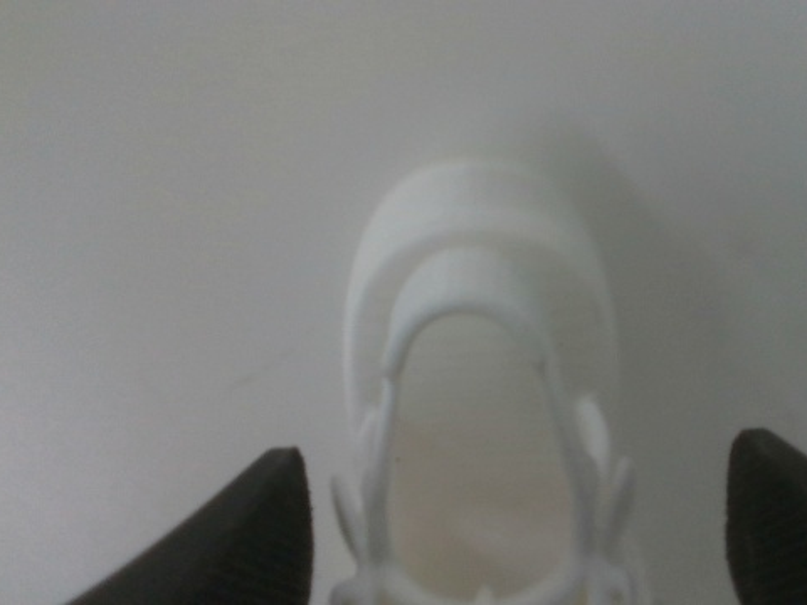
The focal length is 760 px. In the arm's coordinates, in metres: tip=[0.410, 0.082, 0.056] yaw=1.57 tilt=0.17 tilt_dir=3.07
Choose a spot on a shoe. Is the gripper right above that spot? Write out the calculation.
Shoe: pixel (476, 404)
Where the gripper would land: (523, 394)
Offset right in the image ~ -0.010 m
Offset up in the image ~ -0.002 m
Image right, in the arm's axes = (cos(yaw), sin(yaw)) = (cos(1.57), sin(1.57)) = (0.001, 1.000)
Image up, in the arm's axes = (-sin(yaw), cos(yaw)) = (-1.000, 0.001)
Move = offset right * image right + offset up * image up = -0.010 * (0.001, 1.000) + (-0.002) * (-1.000, 0.001) = (0.002, -0.010) m
Target = tip + move = (0.410, 0.082) + (0.002, -0.010) = (0.412, 0.072) m
Distance to move = sqrt(0.002**2 + (-0.010)**2) = 0.010 m
Lined up (within 0.02 m)? 0.010 < 0.02, so yes
